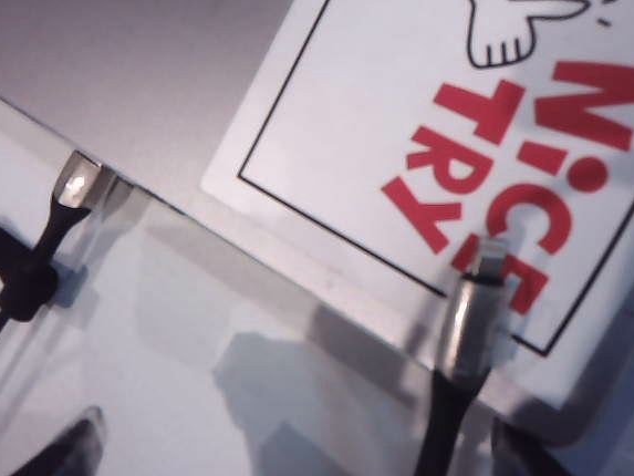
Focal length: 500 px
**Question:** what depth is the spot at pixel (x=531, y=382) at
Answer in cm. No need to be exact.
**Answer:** 9 centimetres

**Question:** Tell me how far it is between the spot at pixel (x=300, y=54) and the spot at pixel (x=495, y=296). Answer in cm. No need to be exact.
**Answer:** 7 centimetres

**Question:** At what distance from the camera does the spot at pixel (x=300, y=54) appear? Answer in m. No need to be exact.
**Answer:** 0.12 metres

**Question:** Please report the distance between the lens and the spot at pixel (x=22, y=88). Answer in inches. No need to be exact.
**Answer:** 6 inches

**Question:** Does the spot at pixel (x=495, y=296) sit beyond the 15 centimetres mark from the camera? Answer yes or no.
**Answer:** no

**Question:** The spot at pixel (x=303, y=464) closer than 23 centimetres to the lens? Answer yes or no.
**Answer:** yes

